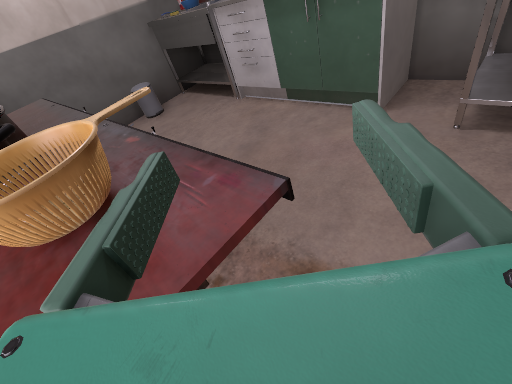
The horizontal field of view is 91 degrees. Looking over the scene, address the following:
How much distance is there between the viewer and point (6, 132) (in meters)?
0.555

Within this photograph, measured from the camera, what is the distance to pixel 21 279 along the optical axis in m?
0.324

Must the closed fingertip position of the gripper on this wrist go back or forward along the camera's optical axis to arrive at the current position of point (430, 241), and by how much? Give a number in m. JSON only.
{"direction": "back", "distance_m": 0.060}

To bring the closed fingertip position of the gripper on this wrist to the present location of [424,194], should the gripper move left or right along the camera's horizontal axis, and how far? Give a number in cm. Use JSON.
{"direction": "right", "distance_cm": 5.0}

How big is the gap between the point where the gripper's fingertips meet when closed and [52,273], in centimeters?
33.3

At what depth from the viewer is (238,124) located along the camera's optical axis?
2.449 metres

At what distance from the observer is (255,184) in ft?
1.105

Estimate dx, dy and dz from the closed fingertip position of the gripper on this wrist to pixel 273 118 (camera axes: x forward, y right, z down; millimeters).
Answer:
(2201, 161, -654)

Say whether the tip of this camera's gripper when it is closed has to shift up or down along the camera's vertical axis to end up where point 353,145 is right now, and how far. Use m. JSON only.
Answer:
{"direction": "up", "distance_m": 0.293}

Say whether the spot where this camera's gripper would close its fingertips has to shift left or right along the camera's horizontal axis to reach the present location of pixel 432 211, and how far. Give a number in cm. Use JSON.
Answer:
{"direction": "right", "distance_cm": 5.4}

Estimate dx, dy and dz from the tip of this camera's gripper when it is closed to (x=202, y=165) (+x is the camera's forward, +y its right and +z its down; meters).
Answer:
(0.264, -0.087, -0.016)

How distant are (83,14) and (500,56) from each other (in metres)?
3.706

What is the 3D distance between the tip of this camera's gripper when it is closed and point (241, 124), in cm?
237.4

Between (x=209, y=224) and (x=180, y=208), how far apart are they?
0.202ft

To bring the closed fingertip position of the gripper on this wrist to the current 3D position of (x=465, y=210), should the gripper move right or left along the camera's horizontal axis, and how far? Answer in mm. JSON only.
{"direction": "right", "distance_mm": 52}

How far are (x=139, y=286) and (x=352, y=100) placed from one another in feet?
7.297

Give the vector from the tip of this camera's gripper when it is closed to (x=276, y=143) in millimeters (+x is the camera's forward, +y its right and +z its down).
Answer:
(1874, 162, -360)

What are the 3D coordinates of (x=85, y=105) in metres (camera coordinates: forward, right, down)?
(2.914, -1.960, -0.994)

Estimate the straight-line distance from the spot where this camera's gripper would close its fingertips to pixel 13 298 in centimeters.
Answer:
36.4

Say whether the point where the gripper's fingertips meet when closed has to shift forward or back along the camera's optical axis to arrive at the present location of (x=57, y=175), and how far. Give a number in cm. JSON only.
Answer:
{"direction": "forward", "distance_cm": 15.0}
